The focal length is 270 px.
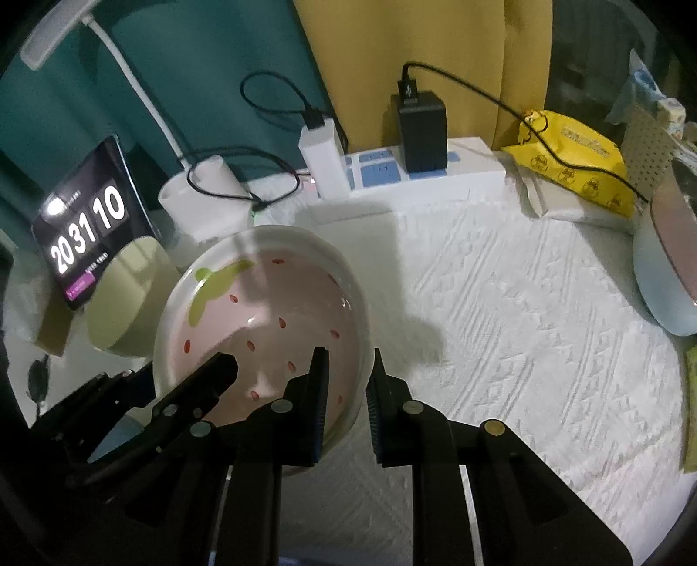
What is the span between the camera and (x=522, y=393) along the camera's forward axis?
0.131 m

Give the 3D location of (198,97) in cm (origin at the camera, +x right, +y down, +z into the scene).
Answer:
(-14.6, -18.8, 19.0)

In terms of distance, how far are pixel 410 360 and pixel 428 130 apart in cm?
16.9

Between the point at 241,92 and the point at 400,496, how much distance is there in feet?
1.146

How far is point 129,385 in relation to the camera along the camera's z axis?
10.0cm

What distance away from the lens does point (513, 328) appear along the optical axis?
0.505ft

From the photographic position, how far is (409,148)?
0.195 metres

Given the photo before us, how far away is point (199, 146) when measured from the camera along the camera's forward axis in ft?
0.771

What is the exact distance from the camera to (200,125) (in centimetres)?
21.7

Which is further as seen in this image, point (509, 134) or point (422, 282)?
point (509, 134)

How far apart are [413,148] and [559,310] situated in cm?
17.0

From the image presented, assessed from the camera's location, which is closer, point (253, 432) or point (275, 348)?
point (253, 432)

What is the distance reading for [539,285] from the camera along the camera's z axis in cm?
16.2

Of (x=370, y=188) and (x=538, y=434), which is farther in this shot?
(x=370, y=188)

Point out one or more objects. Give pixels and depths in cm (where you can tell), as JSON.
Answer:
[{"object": "yellow packet", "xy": [580, 161]}, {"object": "power strip", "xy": [436, 174], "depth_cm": 20.8}, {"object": "white cloth", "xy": [523, 348], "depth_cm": 14.5}, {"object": "tablet", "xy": [87, 227]}]

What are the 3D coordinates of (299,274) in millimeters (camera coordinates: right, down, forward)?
(-24, -5, 140)

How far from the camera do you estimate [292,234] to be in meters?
0.128

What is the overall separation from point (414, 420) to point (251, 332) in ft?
0.400
